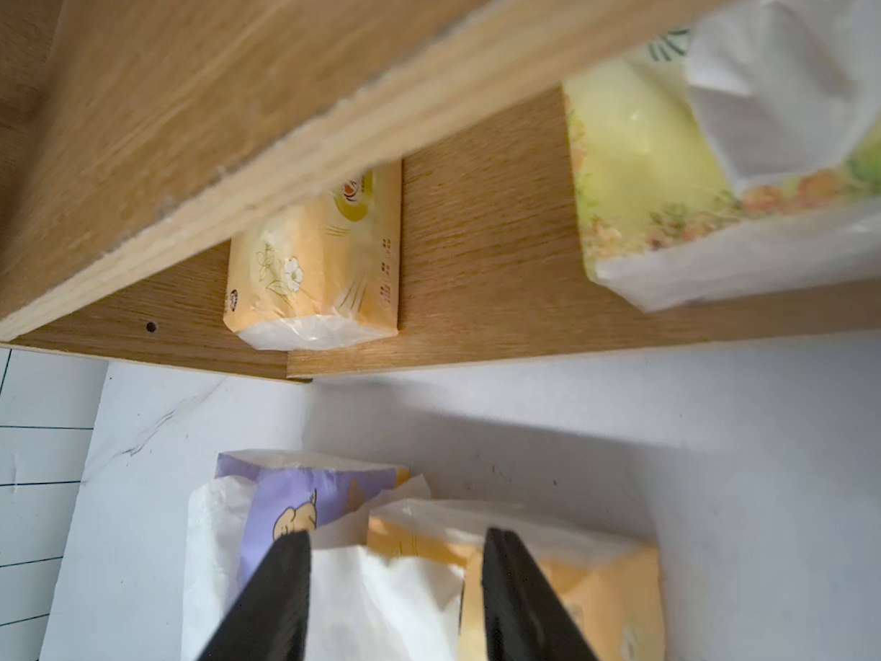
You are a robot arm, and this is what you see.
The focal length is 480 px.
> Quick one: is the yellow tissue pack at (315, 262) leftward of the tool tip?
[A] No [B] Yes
[B] Yes
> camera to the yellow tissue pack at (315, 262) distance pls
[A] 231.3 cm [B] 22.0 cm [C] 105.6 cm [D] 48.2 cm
[B] 22.0 cm
